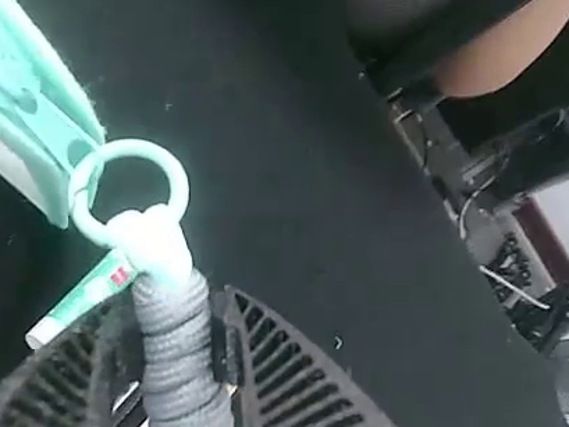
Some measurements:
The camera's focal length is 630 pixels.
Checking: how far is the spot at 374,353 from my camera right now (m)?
0.425 m from the camera.
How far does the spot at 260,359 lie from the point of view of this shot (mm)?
About 110 mm from the camera.
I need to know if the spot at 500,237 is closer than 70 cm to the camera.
No
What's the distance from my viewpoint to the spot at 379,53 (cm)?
It's 65.9 cm away.
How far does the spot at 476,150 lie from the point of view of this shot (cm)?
It's about 157.8 cm away.
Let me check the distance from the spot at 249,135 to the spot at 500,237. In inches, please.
~48.6 in
